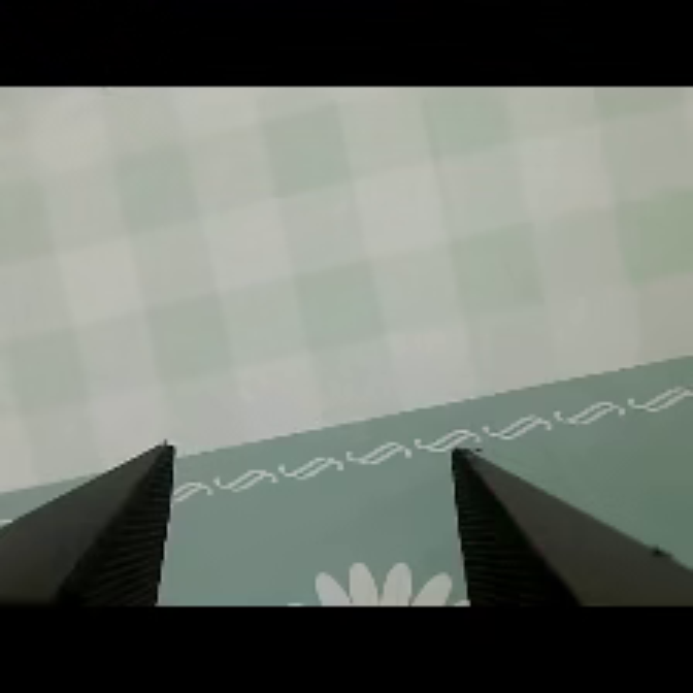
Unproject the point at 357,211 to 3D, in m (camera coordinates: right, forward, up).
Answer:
(0.017, 0.371, 0.073)

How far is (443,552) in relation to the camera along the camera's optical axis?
376mm

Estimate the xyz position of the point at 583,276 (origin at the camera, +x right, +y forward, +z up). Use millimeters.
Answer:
(127, 361, 40)

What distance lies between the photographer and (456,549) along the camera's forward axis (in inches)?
14.78

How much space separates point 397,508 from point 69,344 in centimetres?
19.2

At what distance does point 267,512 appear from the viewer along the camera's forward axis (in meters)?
0.385

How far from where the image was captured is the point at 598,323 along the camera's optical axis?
1.187 feet

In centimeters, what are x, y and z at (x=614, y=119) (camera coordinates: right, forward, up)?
(13.9, 35.4, 11.4)

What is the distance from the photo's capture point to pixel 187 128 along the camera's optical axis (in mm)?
378

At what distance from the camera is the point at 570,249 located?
0.361 metres

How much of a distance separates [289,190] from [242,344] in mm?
82

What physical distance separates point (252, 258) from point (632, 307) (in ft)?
0.619

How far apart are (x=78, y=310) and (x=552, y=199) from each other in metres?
0.247

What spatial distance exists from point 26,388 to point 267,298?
0.140 m

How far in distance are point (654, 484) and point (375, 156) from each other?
211 millimetres

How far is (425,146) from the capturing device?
0.365 meters

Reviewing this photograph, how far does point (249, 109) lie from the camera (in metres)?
0.373

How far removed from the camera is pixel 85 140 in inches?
15.12
